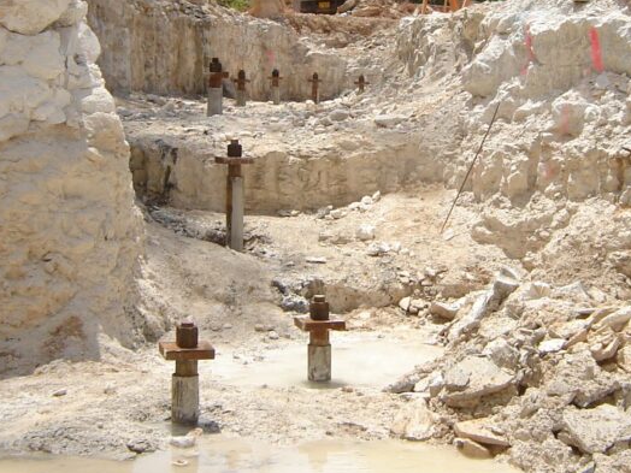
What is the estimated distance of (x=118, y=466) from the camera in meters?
6.15

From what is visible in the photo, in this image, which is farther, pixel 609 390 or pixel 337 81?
pixel 337 81

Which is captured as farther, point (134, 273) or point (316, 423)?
point (134, 273)

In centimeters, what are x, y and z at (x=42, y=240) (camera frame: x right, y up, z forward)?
(-190, -2, 786)

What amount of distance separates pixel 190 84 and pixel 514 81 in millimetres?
7355

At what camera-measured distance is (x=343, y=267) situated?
10716mm

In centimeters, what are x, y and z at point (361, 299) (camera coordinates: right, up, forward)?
(43, -57, 1040)

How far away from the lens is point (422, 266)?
10.7m

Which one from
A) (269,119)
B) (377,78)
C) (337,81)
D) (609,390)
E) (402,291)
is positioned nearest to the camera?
(609,390)

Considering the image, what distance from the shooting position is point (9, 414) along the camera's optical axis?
680 cm

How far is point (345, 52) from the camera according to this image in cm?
2018

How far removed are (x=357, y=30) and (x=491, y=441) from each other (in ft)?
50.7

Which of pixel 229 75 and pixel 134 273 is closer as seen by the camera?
pixel 134 273

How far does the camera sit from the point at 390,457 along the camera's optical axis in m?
6.51

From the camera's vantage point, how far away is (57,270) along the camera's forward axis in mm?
7880

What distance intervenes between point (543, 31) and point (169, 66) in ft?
24.5

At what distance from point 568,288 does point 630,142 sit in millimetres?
2104

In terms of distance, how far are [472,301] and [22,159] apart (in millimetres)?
4026

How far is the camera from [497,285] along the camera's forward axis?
28.0 ft

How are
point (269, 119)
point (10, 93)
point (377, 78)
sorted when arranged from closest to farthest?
point (10, 93), point (269, 119), point (377, 78)

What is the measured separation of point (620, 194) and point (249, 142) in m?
4.27

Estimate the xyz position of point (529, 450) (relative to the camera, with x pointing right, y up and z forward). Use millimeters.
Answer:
(1190, -1188, 6367)

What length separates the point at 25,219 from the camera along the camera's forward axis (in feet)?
25.6
